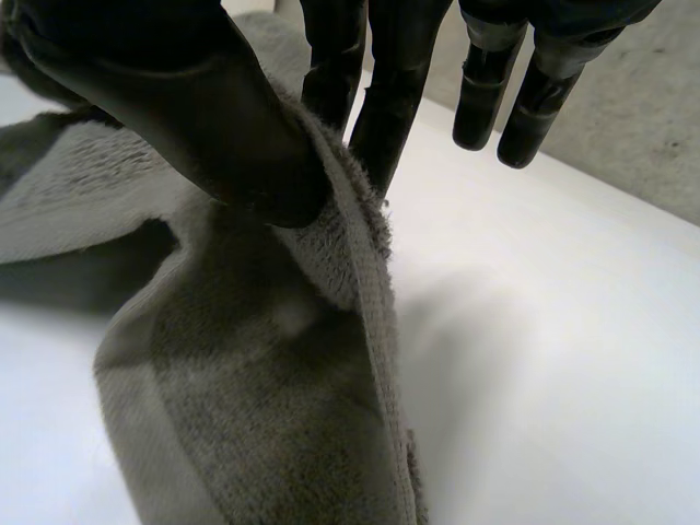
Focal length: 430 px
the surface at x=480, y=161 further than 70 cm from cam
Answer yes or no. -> no
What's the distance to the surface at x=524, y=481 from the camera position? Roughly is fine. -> 22 cm or so.
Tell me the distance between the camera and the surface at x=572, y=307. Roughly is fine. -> Around 34 cm.
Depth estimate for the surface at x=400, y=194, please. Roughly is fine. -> Its depth is about 41 cm.
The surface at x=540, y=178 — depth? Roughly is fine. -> Maybe 55 cm.
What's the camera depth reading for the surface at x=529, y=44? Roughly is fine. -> Somewhere near 62 cm.
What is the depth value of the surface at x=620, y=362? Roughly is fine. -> Looks like 30 cm.
